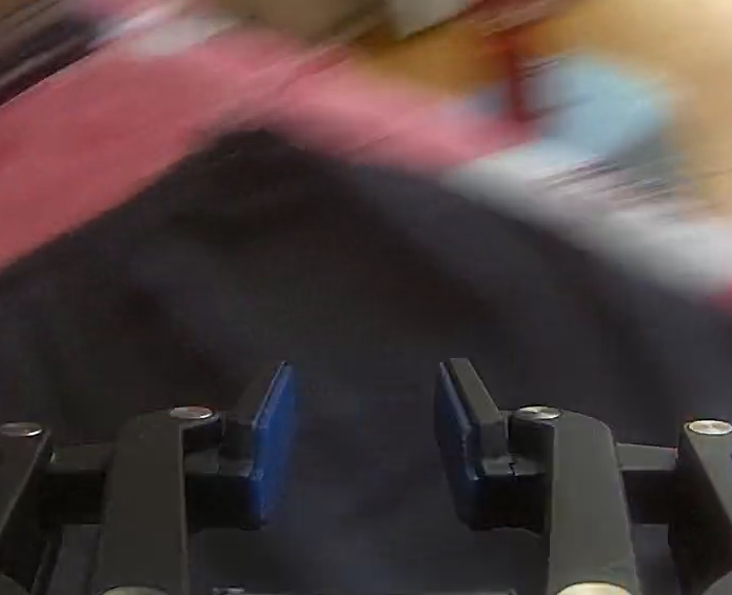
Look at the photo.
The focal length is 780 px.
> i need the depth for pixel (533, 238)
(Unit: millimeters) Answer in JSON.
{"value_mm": 392}
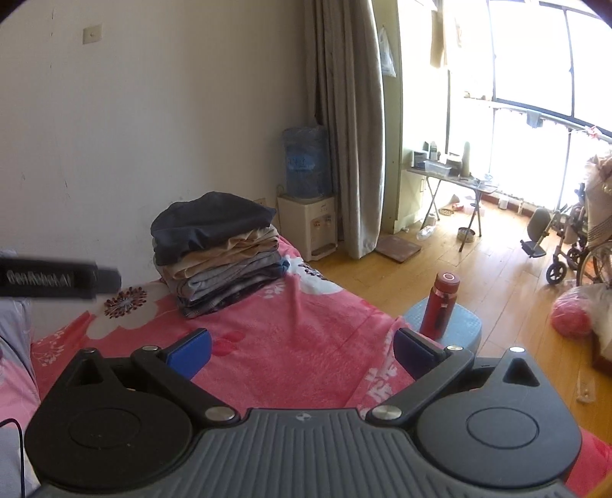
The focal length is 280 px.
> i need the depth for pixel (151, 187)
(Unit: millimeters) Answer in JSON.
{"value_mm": 1088}
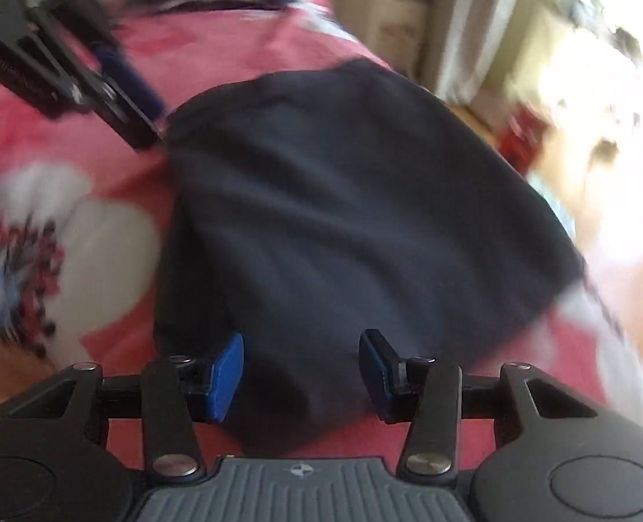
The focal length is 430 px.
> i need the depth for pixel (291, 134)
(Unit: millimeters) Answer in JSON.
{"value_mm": 273}
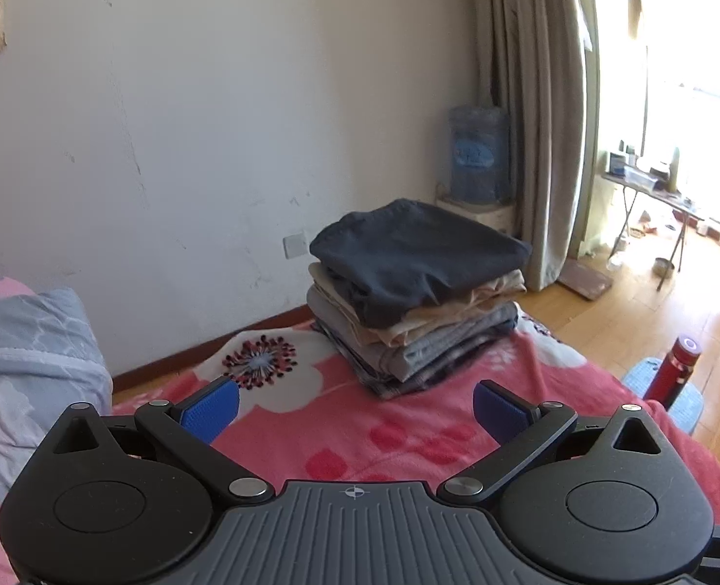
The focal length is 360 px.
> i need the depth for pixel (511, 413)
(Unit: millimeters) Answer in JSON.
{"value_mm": 100}
